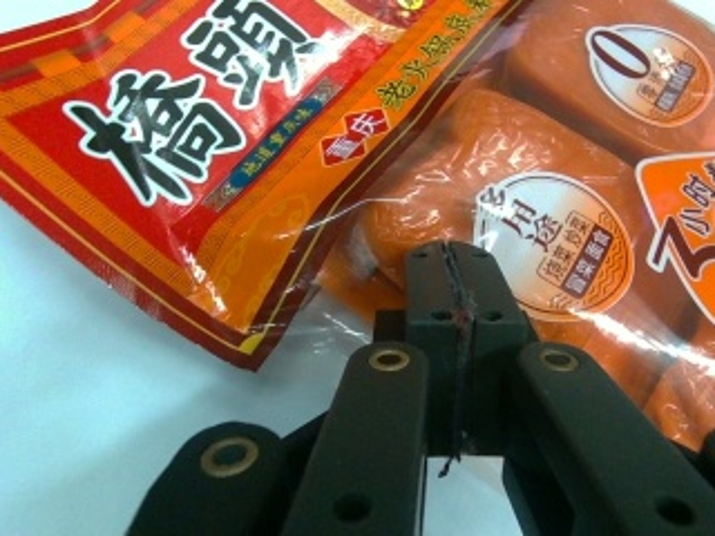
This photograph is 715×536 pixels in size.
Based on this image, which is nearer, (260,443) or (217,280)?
(260,443)

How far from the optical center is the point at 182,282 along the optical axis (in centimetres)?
9.6

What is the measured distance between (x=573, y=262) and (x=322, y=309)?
5.3cm

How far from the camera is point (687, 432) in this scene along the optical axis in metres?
0.090

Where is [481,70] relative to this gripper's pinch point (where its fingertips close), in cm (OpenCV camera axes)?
(1.2, -5.7, 0.7)

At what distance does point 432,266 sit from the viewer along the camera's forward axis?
0.293ft

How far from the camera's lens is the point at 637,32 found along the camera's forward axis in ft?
0.414

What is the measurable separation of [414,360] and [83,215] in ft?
0.267

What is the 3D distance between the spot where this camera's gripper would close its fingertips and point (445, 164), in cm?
3.1

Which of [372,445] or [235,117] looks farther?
[235,117]

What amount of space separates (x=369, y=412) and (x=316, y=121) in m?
0.083

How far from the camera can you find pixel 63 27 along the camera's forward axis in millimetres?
124

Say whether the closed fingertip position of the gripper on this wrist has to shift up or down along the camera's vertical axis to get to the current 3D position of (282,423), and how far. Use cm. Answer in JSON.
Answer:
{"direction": "down", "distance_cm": 2.4}

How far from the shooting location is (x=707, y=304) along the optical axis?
9.7 cm

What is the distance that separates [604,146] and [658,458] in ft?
0.274

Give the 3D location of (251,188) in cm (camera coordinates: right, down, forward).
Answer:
(-2.4, -1.9, 11.6)

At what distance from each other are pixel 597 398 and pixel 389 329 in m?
0.035

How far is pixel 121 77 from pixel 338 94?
52mm

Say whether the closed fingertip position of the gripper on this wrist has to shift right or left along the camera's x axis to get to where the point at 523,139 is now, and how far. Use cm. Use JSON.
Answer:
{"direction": "right", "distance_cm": 1.8}

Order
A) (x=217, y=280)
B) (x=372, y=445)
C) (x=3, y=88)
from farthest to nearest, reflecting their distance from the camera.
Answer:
1. (x=3, y=88)
2. (x=217, y=280)
3. (x=372, y=445)

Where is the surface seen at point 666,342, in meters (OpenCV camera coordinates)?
(0.064, 0.016, 0.095)

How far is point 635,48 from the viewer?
12.4cm

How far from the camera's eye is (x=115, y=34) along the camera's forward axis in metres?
0.126

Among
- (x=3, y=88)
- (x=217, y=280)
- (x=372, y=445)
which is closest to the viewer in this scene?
(x=372, y=445)

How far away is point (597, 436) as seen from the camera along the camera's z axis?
0.054m

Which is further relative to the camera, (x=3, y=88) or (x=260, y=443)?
(x=3, y=88)

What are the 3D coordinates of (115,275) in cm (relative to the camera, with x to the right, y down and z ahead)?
(-5.0, 0.2, 10.6)
